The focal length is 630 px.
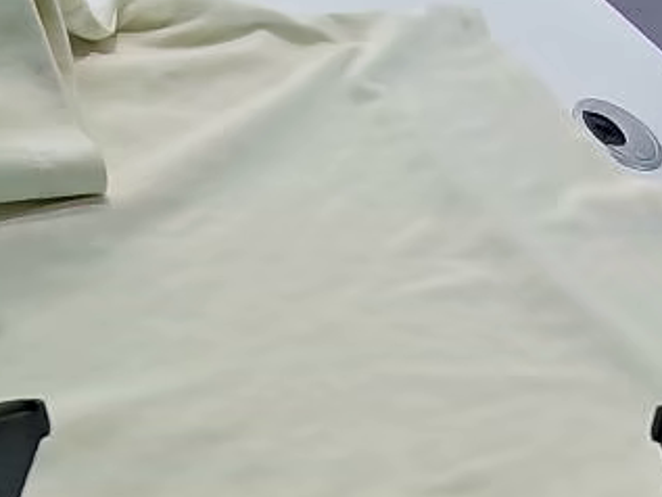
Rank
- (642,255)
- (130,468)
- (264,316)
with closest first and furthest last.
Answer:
(130,468) → (264,316) → (642,255)

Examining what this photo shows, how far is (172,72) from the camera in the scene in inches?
11.07

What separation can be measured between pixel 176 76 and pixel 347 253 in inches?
4.20

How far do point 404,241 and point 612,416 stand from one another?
0.336 feet

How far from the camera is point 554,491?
0.620ft

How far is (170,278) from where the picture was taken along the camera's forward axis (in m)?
0.205

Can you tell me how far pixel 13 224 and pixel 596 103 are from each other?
1.060 ft

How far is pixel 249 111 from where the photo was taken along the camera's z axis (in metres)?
0.278

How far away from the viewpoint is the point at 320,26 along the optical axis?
1.126 feet

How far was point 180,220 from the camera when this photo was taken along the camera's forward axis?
0.224 meters

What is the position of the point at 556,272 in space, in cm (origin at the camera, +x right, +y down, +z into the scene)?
(9.6, 1.0, 26.9)

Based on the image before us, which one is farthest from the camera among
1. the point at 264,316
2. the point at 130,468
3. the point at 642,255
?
the point at 642,255

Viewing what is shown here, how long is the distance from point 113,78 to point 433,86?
15.6cm

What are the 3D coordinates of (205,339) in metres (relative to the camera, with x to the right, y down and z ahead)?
(-0.038, 0.028, 0.192)

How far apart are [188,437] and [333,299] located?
2.89 inches

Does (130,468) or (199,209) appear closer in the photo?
(130,468)

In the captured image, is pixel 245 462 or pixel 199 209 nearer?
pixel 245 462

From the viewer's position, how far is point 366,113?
0.306 m

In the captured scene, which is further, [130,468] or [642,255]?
[642,255]

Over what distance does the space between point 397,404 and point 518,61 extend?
0.267 meters

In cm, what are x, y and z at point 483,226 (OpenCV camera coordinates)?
(6.5, -0.9, 27.6)

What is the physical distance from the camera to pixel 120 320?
0.619ft

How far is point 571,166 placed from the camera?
0.333 m
